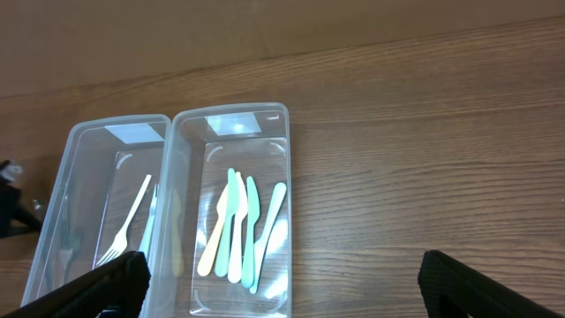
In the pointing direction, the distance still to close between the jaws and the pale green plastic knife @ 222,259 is 272 mm.
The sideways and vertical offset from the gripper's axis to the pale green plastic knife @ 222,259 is 92 mm left and 262 mm down.
